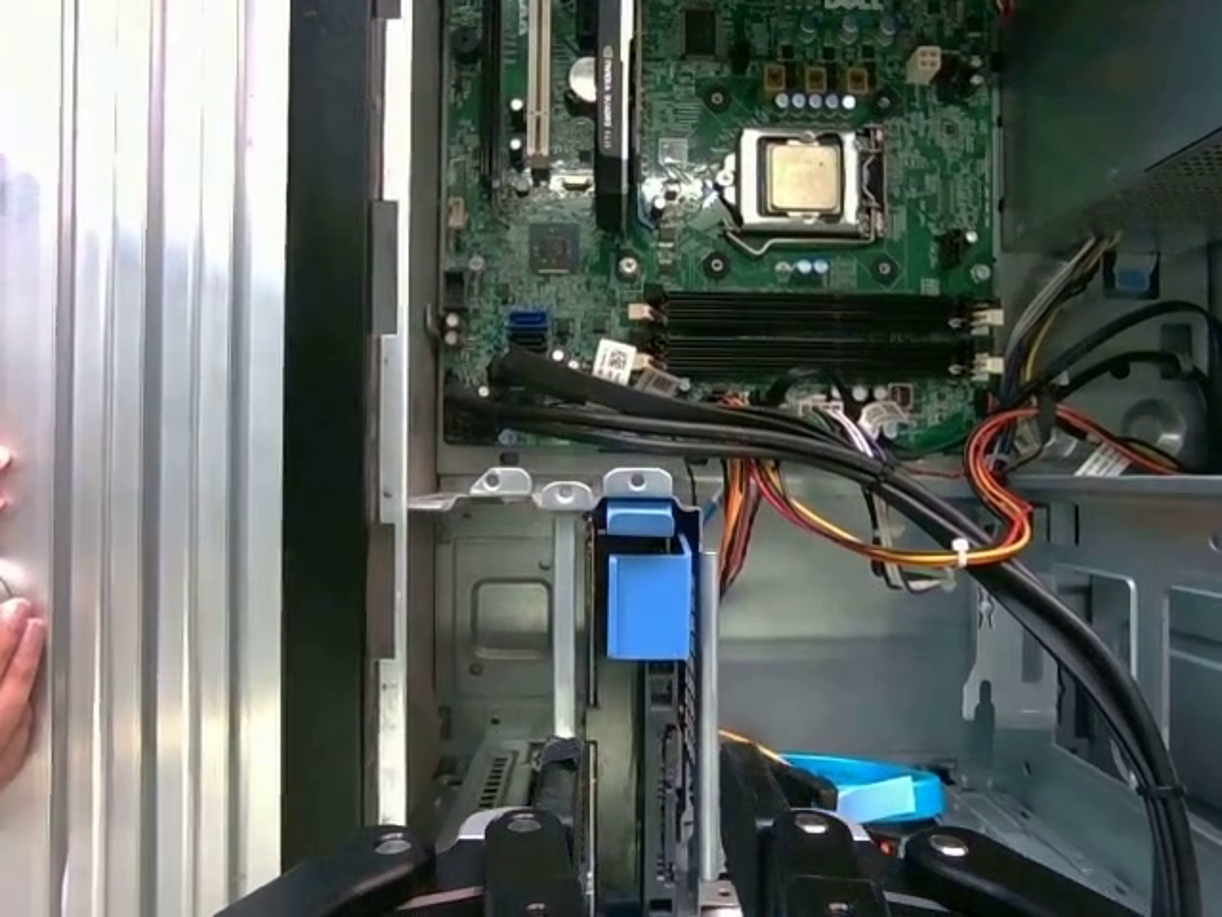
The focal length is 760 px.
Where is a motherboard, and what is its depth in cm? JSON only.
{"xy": [711, 199], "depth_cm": 33.1}
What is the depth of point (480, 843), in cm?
10.9
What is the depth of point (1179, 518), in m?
0.229
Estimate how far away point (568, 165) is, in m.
0.327
